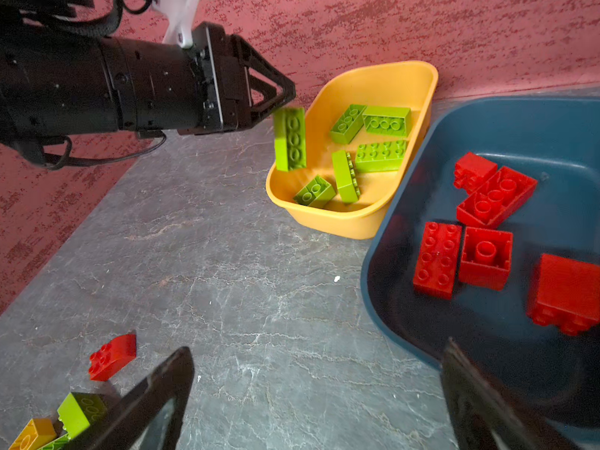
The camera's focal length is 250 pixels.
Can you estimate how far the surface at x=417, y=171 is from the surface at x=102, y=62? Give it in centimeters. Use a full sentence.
In the real scene, the surface at x=102, y=62 and the surface at x=417, y=171 are separated by 24.9 cm, point to point.
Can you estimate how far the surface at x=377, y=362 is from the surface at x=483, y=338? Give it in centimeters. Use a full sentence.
In the real scene, the surface at x=483, y=338 and the surface at x=377, y=362 are separated by 8.8 cm, point to point.
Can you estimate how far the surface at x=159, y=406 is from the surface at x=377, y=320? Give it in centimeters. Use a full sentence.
In the real scene, the surface at x=377, y=320 and the surface at x=159, y=406 are separated by 14.0 cm, point to point.
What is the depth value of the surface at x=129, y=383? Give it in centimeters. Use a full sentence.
The surface at x=129, y=383 lies at roughly 32.4 cm from the camera.
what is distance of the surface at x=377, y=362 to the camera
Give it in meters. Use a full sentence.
From the viewpoint of this photo, the surface at x=377, y=362 is 0.224 m away.
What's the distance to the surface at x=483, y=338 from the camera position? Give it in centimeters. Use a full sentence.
The estimated depth of the surface at x=483, y=338 from the camera is 19.8 cm.
